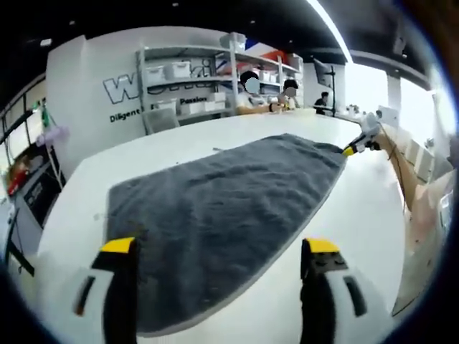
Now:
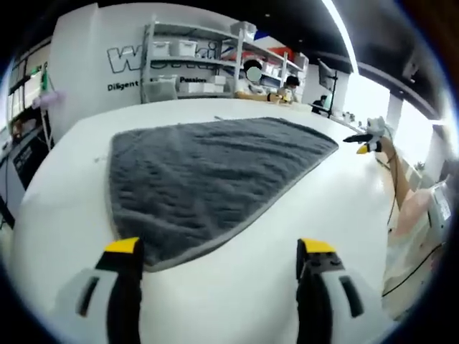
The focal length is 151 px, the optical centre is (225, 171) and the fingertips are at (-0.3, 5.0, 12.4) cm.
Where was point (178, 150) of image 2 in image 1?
[172, 203]
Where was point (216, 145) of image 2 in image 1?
[212, 192]
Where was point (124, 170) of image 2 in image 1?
[120, 234]
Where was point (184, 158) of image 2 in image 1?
[178, 214]
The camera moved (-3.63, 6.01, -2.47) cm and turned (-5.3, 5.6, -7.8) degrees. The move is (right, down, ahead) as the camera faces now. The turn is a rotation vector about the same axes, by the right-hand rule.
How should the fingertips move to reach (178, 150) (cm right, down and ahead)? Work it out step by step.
Match in image 1: (172, 203)
Lens distortion: too large to triangulate
Depth ≈ 26.5 cm
Right of the camera ≈ -8.5 cm
Down from the camera ≈ -4.0 cm
Offset = (right, down, depth) - fingertips = (-8.5, -4.0, 26.5) - (-0.3, 5.0, 12.4) = (-8.2, -9.0, 14.1) cm
Between the fingers? no
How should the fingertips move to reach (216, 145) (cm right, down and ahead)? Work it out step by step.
Match in image 1: (212, 192)
Lens distortion: small
With the camera's turn undone = (212, 192) rotated by (5.3, -5.6, 7.8) degrees = (195, 175)
Disparity in y = 175 - 145 = 30 px
Pixels from centre = 175 - 171 = 4 px
Depth = (focal length × move down - pixels from centre × move ahead) / disparity = (151 × 6.01 - 4 × (-2.47)) / 30 = (907.51 - (-9.88)) / 30 = 917.39 / 30 = 30.6 cm
Right of the camera ≈ -1.7 cm
Down from the camera ≈ -5.5 cm
Offset = (right, down, depth) - fingertips = (-1.7, -5.5, 30.6) - (-0.3, 5.0, 12.4) = (-1.4, -10.5, 18.2) cm
Between the fingers? no
